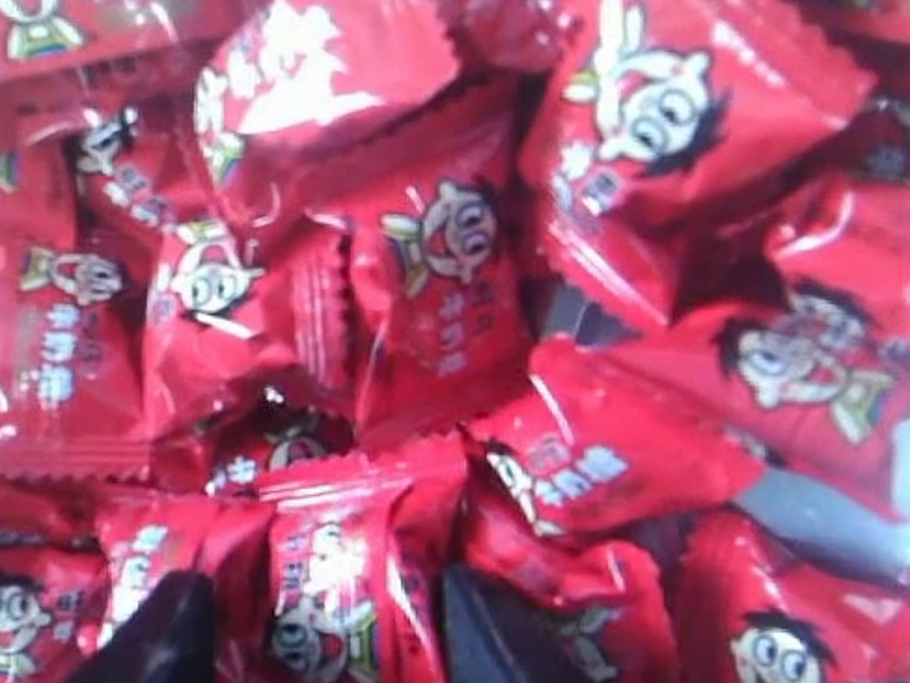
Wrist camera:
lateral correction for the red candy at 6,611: Left.
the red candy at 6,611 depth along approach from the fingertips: 1.4 centimeters.
